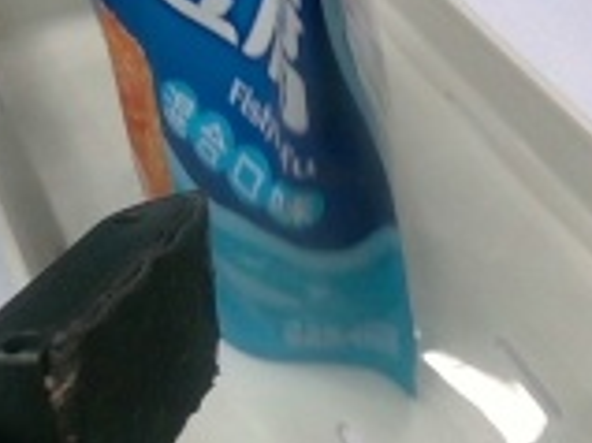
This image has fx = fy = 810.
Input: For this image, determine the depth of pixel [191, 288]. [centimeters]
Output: 9.1 centimeters
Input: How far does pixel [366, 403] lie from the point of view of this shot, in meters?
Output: 0.268 meters
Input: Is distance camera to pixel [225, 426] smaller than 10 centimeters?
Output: no
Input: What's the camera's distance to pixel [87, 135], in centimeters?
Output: 36.0 centimeters
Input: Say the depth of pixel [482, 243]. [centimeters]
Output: 30.7 centimeters
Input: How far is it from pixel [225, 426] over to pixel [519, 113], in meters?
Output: 0.171 meters
